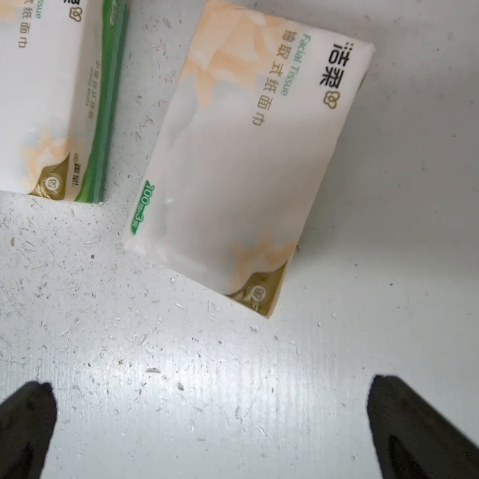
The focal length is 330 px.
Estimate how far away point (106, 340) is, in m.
0.238
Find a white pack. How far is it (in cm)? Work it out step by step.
Location: (270, 75)
Opposite edges: (164, 120), (320, 181)
Span in pixels = sqrt((320 - 164)^2 + (181 - 120)^2) = 168 px
Physical span ≈ 8.8 cm
Depth = focal length * physical span / span in pixels = 330 * 8.8 / 168 = 17.3 cm
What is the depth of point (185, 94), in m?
0.179
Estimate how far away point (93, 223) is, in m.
0.245
